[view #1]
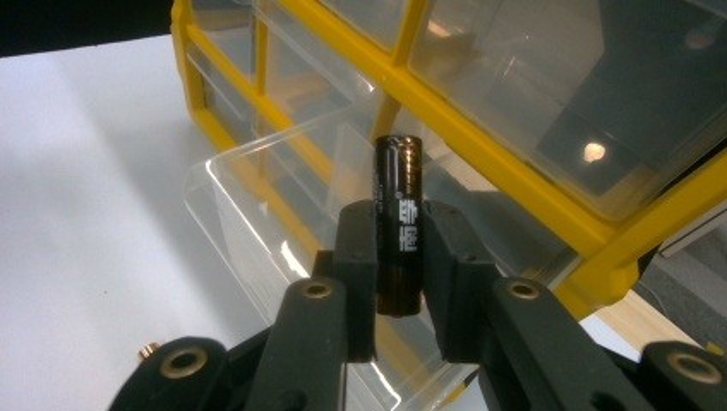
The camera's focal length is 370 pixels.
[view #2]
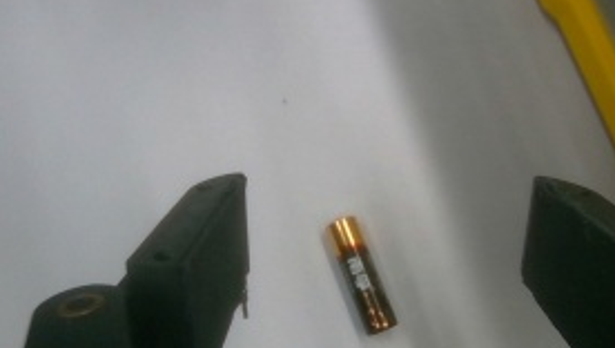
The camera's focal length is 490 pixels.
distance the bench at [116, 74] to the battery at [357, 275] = 14.3 centimetres
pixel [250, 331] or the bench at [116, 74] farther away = The bench at [116, 74]
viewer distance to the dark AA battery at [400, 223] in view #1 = 10.3 centimetres
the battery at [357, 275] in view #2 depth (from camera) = 19.4 centimetres
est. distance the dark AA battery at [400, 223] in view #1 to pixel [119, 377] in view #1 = 26.2 centimetres
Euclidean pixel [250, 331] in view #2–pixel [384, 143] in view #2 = 10.2 centimetres
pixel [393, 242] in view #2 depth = 21.3 centimetres
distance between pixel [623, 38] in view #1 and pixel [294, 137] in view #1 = 12.3 centimetres
